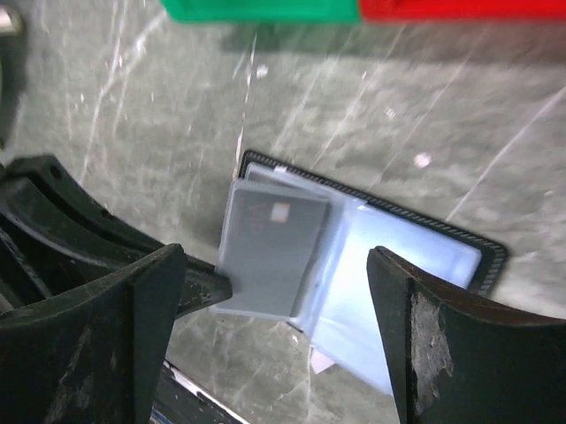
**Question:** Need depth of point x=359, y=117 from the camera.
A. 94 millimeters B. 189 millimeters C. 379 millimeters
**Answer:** B

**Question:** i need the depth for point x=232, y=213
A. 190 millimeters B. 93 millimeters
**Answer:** A

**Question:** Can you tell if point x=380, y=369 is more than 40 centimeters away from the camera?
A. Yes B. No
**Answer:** B

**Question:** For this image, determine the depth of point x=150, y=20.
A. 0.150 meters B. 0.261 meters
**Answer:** B

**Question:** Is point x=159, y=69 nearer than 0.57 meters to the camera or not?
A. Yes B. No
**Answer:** A

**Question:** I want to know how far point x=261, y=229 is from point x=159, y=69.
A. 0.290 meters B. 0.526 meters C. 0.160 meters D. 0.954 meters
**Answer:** C

